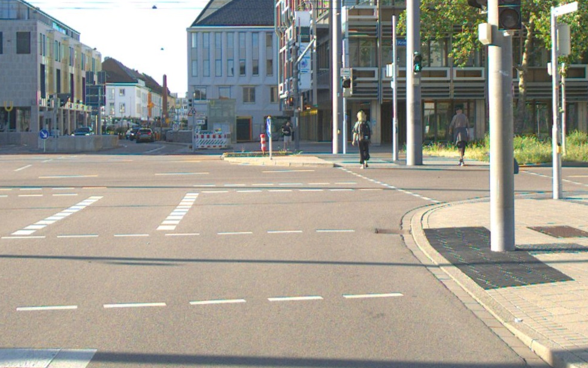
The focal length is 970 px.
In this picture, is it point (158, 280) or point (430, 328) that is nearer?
point (430, 328)

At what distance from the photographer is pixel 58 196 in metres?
19.4

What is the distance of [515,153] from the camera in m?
30.5

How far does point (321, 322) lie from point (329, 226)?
6.47 m

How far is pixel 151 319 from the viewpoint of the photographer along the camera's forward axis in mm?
7516

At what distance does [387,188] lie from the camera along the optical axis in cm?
2130

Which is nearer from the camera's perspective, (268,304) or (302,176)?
(268,304)

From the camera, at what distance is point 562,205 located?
16.7 metres

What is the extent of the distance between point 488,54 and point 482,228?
179 ft

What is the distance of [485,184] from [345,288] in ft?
47.4

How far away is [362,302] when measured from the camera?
325 inches

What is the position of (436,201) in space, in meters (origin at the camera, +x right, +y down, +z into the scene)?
(2.69, 0.30, 18.28)

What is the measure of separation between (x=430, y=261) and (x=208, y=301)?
338 cm

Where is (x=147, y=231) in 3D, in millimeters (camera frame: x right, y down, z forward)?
(-2006, 618, 13281)

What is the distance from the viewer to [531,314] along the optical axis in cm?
772

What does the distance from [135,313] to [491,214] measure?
29.0ft

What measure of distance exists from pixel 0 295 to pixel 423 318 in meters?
3.64

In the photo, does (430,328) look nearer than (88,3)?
Yes

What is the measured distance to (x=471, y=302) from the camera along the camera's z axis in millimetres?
8291

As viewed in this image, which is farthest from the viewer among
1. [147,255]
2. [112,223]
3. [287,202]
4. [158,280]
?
[287,202]

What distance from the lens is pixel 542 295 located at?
8.46 meters

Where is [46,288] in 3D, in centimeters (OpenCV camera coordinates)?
(-227, 91, 893)

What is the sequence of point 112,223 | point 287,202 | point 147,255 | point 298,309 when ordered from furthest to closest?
point 287,202 → point 112,223 → point 147,255 → point 298,309
